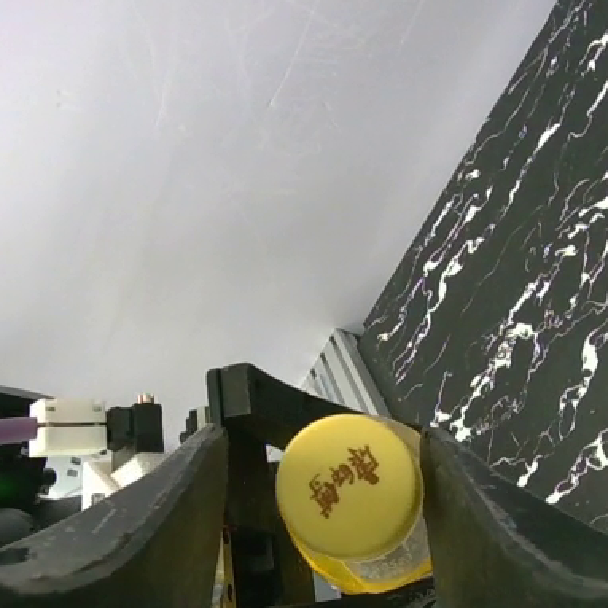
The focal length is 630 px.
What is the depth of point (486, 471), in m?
0.108
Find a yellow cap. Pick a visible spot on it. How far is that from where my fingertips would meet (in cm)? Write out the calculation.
Where the fingertips would meet: pixel (326, 441), depth ~ 14.9 cm
Yellow cap: pixel (347, 487), depth ~ 13.2 cm
Ahead = object depth - fingertip depth = 13.2 - 14.9 = -1.7 cm
Right of the fingertips ~ 0.5 cm
Down from the fingertips ~ 0.8 cm
Straight-line distance = sqrt(ahead**2 + right**2 + down**2) = sqrt((-1.7)**2 + 0.5**2 + 0.8**2) = 1.9 cm
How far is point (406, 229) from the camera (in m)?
0.773
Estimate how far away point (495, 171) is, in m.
0.652
